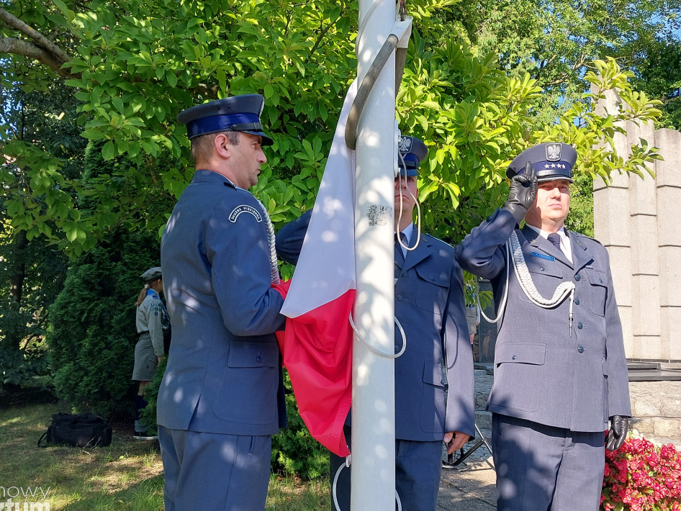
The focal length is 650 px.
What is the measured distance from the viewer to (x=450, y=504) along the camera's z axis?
5.05m

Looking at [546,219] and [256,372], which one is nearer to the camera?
[256,372]

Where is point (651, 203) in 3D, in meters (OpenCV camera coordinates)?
(5.04, -0.85, 10.52)

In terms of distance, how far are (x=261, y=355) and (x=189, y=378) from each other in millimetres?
255

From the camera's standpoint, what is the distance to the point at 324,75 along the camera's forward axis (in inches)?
141

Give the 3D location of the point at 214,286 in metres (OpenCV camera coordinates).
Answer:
(-0.42, 0.10, 2.14)

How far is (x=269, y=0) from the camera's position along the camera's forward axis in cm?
354

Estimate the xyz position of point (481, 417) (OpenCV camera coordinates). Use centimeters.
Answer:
(173, 198, 795)

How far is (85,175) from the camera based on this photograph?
819cm

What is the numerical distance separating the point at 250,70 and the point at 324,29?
513 mm

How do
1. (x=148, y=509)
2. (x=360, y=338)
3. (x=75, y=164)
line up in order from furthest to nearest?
1. (x=75, y=164)
2. (x=148, y=509)
3. (x=360, y=338)

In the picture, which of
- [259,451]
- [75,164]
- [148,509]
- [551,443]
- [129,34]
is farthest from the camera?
[75,164]

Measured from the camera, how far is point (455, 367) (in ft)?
9.02

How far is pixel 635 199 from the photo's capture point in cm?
1046

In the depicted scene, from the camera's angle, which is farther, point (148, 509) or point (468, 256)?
point (148, 509)

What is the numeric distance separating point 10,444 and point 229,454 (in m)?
6.98

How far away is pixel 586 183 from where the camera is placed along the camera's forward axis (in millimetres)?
20908

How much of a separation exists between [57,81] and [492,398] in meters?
6.21

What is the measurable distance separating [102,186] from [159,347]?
382cm

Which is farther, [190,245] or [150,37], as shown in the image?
[150,37]

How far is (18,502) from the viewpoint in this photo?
17.1ft

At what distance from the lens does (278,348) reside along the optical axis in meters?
2.33

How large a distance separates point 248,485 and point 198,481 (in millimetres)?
166
